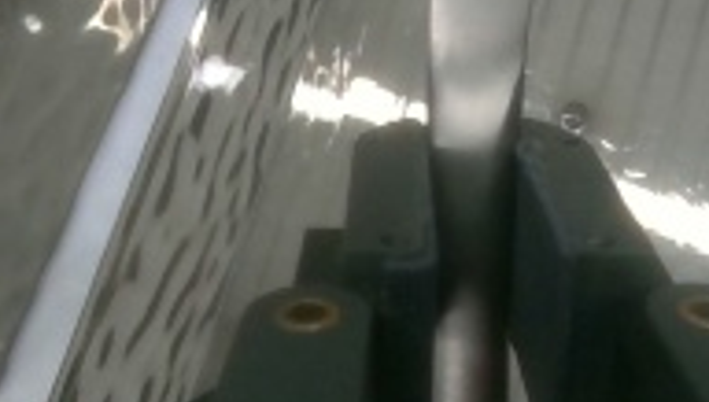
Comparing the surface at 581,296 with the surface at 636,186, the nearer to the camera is the surface at 581,296.
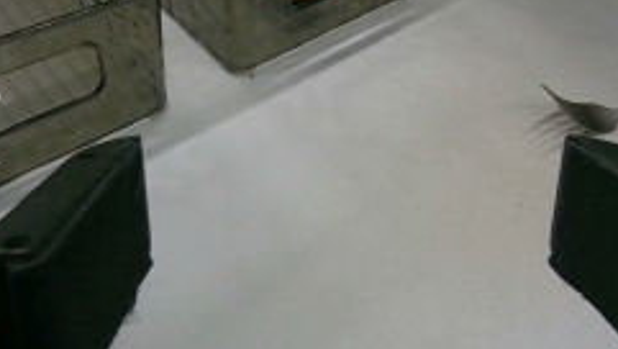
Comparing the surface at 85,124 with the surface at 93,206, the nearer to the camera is the surface at 93,206.
